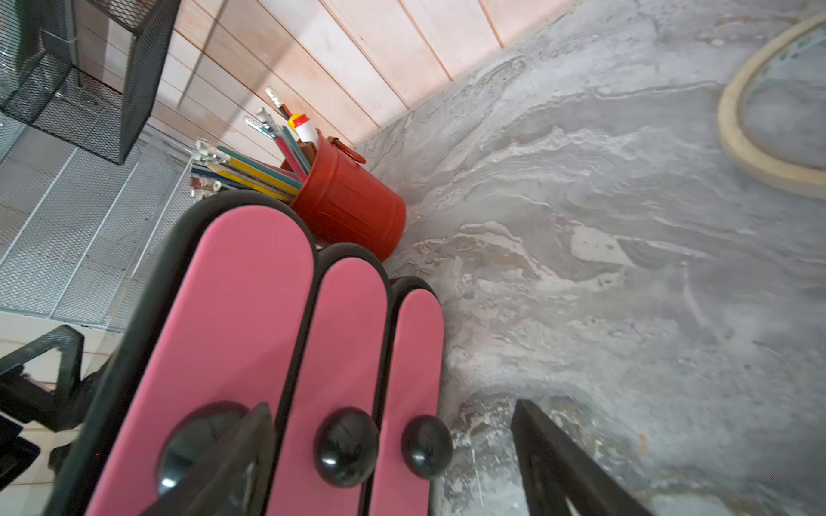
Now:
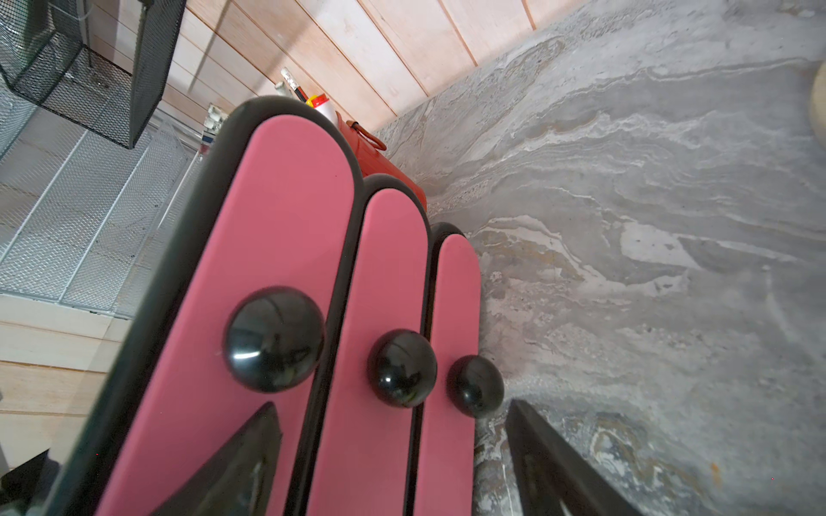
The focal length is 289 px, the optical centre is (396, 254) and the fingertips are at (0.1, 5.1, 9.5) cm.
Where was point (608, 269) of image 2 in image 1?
[560, 268]
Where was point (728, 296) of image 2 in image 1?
[655, 289]
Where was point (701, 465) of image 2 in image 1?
[632, 436]
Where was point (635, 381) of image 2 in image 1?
[581, 367]
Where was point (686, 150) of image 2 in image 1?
[624, 161]
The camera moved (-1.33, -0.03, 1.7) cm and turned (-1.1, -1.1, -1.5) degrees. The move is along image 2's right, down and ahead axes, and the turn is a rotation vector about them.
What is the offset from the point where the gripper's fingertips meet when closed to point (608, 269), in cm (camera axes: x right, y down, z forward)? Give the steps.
Match in image 1: (560, 268)
Lens distortion: small
Corrected for the turn = (560, 268) rotated by (1.1, 1.1, 1.5) degrees = (567, 267)
Shift in x = 567 - 608 = -41 px
Pixels from centre = 567 - 396 = 171 px
Depth = (focal length × move right - pixels from centre × move ahead) / shift = (289 × (-1.33) - 171 × 1.7) / (-41) = (-384.37 - 290.7) / (-41) = -675.07 / (-41) = 16.5 cm
Right of the camera = (x - centre x) × depth / focal length = (608 - 396) × 16.5 / 289 = 12.1 cm
Down from the camera = (y - centre y) × depth / focal length = (269 - 254) × 16.5 / 289 = 0.9 cm
Offset = (right, down, depth) - fingertips = (12.1, 0.9, 16.5) - (0.1, 5.1, 9.5) = (12.0, -4.2, 7.0) cm
Between the fingers? no
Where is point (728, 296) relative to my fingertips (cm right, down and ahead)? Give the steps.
Match in image 1: (655, 289)
Lens distortion: small
Corrected for the turn = (655, 289) rotated by (1.1, 1.1, 1.5) degrees = (664, 291)
Shift in x = 664 - 728 = -64 px
Pixels from centre = 664 - 396 = 268 px
Depth = (focal length × move right - pixels from centre × move ahead) / shift = (289 × (-1.33) - 268 × 1.7) / (-64) = (-384.37 - 455.6) / (-64) = -839.97 / (-64) = 13.1 cm
Right of the camera = (x - centre x) × depth / focal length = (728 - 396) × 13.1 / 289 = 15.0 cm
Down from the camera = (y - centre y) × depth / focal length = (296 - 254) × 13.1 / 289 = 1.9 cm
Offset = (right, down, depth) - fingertips = (15.0, 1.9, 13.1) - (0.1, 5.1, 9.5) = (14.9, -3.2, 3.6) cm
Between the fingers? no
